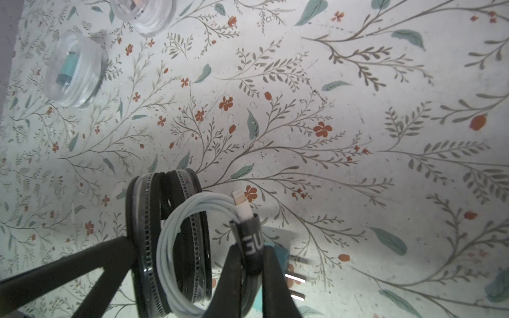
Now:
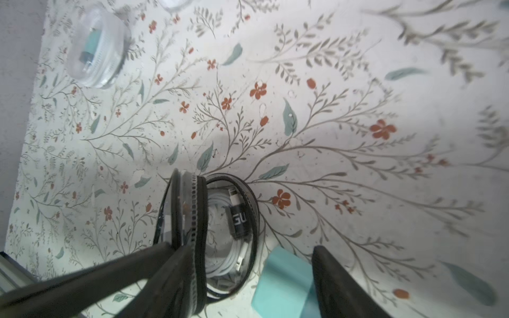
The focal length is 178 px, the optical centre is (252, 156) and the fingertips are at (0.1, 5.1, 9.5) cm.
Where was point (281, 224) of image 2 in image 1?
[251, 215]
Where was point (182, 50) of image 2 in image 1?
[157, 70]
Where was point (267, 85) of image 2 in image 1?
[233, 98]
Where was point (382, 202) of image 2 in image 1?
[326, 186]
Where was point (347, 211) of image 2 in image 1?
[301, 197]
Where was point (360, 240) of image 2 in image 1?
[312, 219]
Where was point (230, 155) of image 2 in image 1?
[204, 160]
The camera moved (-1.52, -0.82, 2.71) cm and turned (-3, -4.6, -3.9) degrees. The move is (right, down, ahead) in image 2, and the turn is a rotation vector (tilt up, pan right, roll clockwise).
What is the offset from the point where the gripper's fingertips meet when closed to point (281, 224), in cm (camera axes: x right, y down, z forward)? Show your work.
Same point in image 1: (251, 215)
Lens distortion: small
With the camera's turn undone = (251, 215) rotated by (3, 4.6, 3.9) degrees = (262, 205)
Shift in x = 262 - 281 = -19 px
Pixels from centre = 262 - 252 = 10 px
Depth = (focal length × move right - pixels from centre × move ahead) / shift = (178 × (-1.52) - 10 × 2.71) / (-19) = (-270.56 - 27.1) / (-19) = -297.66 / (-19) = 15.7 cm
Right of the camera ≈ 2.6 cm
Down from the camera ≈ 5.6 cm
Offset = (right, down, depth) - fingertips = (2.6, 5.6, 15.7) - (0.1, 5.1, 9.5) = (2.5, 0.5, 6.2) cm
Would closing now pinch that exact spot? no
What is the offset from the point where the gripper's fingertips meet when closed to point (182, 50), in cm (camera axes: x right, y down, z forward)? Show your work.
Same point in image 1: (157, 70)
Lens distortion: small
With the camera's turn undone = (157, 70) rotated by (3, 4.6, 3.9) degrees = (179, 56)
Shift in y = 56 - 50 = 6 px, too small to triangulate
Depth ≈ 22.0 cm
Right of the camera ≈ -8.7 cm
Down from the camera ≈ -12.2 cm
Offset = (right, down, depth) - fingertips = (-8.7, -12.2, 22.0) - (0.1, 5.1, 9.5) = (-8.8, -17.3, 12.5) cm
Would closing now pinch that exact spot? no
